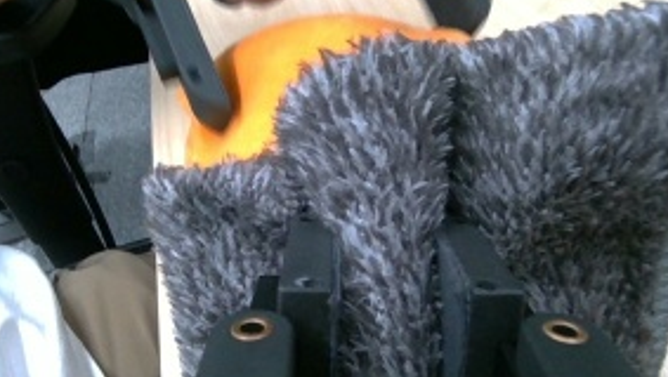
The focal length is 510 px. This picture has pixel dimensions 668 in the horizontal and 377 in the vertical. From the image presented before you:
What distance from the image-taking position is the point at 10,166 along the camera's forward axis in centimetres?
43.9

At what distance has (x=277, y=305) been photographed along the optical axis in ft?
0.26

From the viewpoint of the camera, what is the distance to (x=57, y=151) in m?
0.45

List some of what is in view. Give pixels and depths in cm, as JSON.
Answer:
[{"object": "grey cloth", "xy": [487, 149], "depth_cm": 9.0}]

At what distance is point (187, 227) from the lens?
0.09 metres

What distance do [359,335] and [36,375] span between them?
263mm

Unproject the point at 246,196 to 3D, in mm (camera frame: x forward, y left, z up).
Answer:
(91, 16, -2)

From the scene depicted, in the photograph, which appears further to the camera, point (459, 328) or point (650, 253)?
point (650, 253)

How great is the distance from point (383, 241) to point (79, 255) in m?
0.53

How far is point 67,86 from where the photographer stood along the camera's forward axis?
5.590 ft

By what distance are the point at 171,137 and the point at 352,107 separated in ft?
0.78

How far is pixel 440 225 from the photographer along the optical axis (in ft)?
0.29

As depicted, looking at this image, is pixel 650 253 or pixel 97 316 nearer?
pixel 650 253

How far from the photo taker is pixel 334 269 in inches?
3.04

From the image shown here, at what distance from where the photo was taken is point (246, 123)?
13.7 cm

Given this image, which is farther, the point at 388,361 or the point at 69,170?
the point at 69,170

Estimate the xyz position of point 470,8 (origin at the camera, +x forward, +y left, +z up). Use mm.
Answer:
(161, -42, 56)

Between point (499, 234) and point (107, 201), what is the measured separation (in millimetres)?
1347
